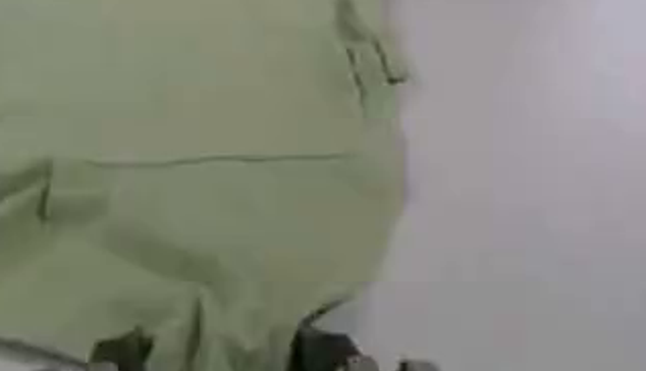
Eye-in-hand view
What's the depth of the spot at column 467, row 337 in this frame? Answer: Roughly 9.1 inches
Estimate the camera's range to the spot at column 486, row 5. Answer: Roughly 19.2 inches
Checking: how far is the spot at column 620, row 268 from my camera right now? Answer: Roughly 10.5 inches
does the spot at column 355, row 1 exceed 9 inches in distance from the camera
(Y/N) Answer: Y
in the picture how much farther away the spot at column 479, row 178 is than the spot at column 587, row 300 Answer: Roughly 2.3 inches
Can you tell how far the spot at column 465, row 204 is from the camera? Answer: Roughly 11.5 inches
